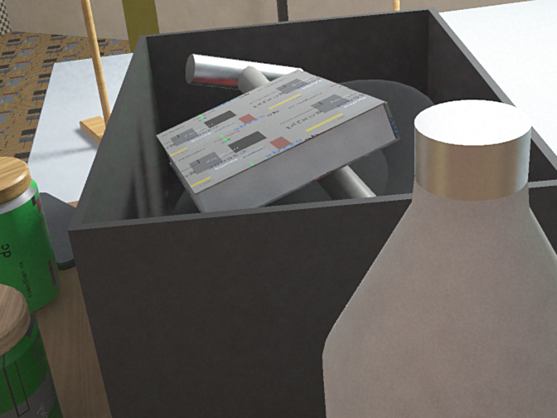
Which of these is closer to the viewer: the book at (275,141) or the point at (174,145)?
The book at (275,141) is closer.
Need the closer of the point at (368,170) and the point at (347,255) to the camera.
The point at (347,255) is the nearer one.
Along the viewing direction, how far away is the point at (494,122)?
Close to 8.4 inches.
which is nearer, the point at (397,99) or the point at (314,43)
I'd say the point at (397,99).
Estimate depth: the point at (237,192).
It's roughly 20.2 inches from the lens.
